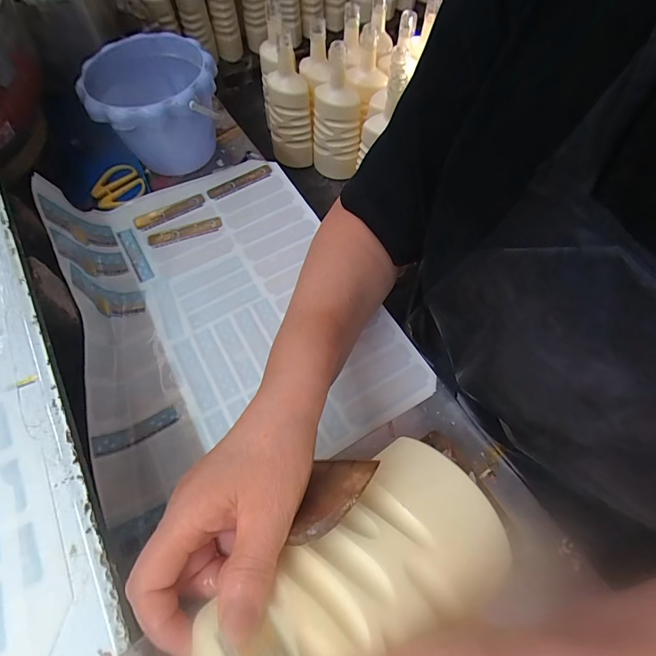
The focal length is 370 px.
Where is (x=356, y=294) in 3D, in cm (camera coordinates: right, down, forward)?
(2.2, -2.7, 29.9)

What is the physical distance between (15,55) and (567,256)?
56.5 cm

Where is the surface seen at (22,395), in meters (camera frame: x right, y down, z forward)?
(-0.207, 0.046, 0.254)

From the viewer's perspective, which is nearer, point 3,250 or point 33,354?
point 33,354

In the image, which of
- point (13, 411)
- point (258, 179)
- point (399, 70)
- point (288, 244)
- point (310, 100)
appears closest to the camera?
point (13, 411)

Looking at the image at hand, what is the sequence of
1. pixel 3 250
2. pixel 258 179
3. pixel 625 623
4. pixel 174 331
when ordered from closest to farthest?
pixel 625 623 < pixel 3 250 < pixel 174 331 < pixel 258 179

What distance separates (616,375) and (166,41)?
0.560 metres

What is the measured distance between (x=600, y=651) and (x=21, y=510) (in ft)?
1.053

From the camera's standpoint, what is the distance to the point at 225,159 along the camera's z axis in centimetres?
52.2

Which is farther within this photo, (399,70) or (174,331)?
(399,70)

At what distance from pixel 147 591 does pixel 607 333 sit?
0.271 m

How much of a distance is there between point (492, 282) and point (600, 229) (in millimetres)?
66

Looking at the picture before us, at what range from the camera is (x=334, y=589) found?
0.621 feet

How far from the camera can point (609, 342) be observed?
8.15 inches

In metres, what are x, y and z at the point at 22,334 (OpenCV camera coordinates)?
(-0.221, 0.005, 0.271)

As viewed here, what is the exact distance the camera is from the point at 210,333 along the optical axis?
0.412 m

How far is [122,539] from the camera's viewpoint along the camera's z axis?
31.8cm

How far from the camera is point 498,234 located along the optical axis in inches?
9.38

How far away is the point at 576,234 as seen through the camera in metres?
0.202

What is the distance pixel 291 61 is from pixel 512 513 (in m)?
0.888

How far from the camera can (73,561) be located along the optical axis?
215 millimetres

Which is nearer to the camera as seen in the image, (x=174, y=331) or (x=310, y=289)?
(x=310, y=289)

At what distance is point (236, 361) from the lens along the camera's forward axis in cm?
39.5
